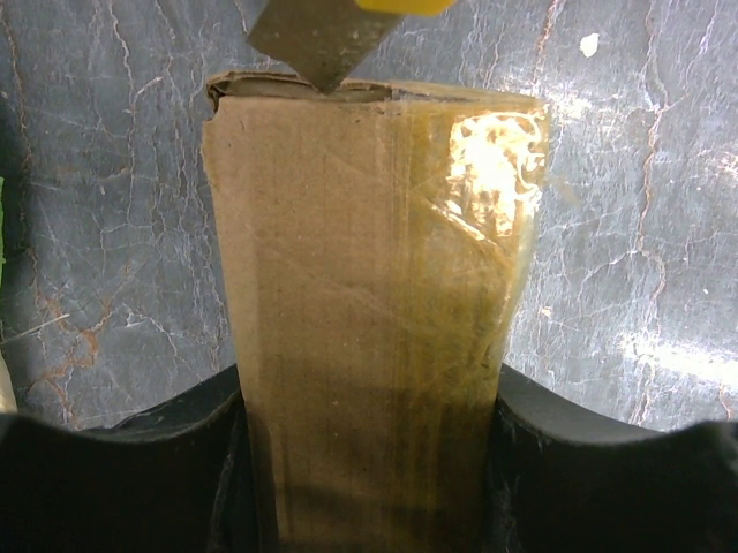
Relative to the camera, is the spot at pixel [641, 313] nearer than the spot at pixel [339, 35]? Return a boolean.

false

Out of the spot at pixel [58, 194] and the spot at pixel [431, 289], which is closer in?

Comparing the spot at pixel [58, 194] with the spot at pixel [431, 289], the nearer to the camera is the spot at pixel [431, 289].

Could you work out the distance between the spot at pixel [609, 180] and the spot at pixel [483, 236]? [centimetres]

The distance separating the spot at pixel [609, 180] and the spot at pixel [483, 236] is roughly 11.8 cm.

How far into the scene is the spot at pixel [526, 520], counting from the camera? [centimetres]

The spot at pixel [526, 520] has a depth from the camera of 6.4 cm.

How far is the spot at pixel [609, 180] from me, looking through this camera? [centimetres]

The distance between the camera and the spot at pixel [609, 180] comes out to 16.8 cm.

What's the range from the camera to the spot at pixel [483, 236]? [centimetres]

Seen from the camera, the spot at pixel [483, 236] lies at a depth of 7.6 cm.

